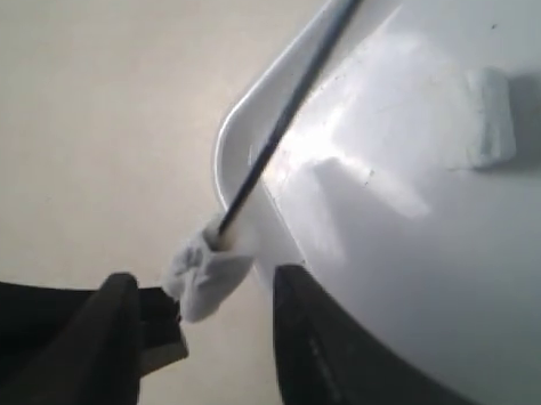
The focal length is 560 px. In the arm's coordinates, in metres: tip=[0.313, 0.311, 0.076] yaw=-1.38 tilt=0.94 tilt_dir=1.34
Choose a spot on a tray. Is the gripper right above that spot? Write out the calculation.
Tray: at (432, 253)
Where the gripper would land: (429, 267)
Error right in the picture: about 0.001 m
Error up in the picture: about 0.005 m
Picture right, in the arm's axes = (cos(yaw), sin(yaw)) = (cos(-1.38), sin(-1.38)) = (0.190, -0.982)
Picture up, in the arm's axes = (-sin(yaw), cos(yaw)) = (0.982, 0.190)
Move = error right * picture right + error up * picture up = 0.001 * (0.190, -0.982) + 0.005 * (0.982, 0.190) = (0.005, 0.000) m
Goal = tip + move = (0.313, 0.311) + (0.005, 0.000) = (0.318, 0.311) m
Length of the move = sqrt(0.005^2 + 0.000^2) = 0.005 m
Lined up (within 0.02 m)? 0.005 < 0.02, so yes
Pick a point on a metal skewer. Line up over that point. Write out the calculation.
Metal skewer: at (303, 84)
Where the gripper would land: (429, 267)
Error right in the picture: about -0.052 m
Error up in the picture: about 0.062 m
Picture right, in the arm's axes = (cos(yaw), sin(yaw)) = (cos(-1.38), sin(-1.38)) = (0.190, -0.982)
Picture up, in the arm's axes = (-sin(yaw), cos(yaw)) = (0.982, 0.190)
Move = error right * picture right + error up * picture up = -0.052 * (0.190, -0.982) + 0.062 * (0.982, 0.190) = (0.051, 0.063) m
Goal = tip + move = (0.313, 0.311) + (0.051, 0.063) = (0.364, 0.374) m
Length of the move = sqrt(0.051^2 + 0.063^2) = 0.081 m
Lined up before the move (within 0.02 m)? 0.081 >= 0.02, so no
